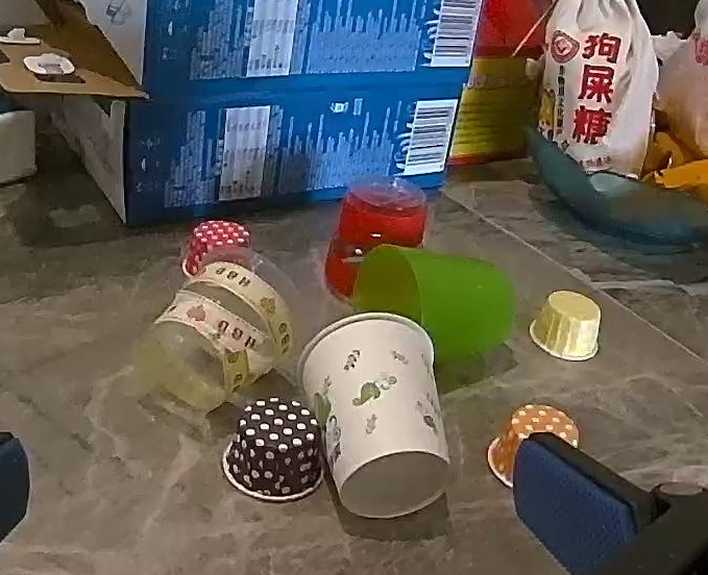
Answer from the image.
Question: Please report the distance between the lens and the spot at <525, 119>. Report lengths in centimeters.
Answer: 76.7 cm.

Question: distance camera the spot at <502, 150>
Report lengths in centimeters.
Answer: 76.6 cm.

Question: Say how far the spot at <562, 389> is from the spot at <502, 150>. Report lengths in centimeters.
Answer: 36.7 cm.

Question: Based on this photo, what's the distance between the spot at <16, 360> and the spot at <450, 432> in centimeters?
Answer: 24.0 cm.

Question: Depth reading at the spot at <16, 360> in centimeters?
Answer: 40.0 cm.

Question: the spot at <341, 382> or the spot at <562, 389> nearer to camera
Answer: The spot at <341, 382>.

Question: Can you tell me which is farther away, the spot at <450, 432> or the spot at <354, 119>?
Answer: The spot at <354, 119>.

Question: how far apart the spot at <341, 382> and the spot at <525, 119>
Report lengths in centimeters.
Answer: 50.1 cm.

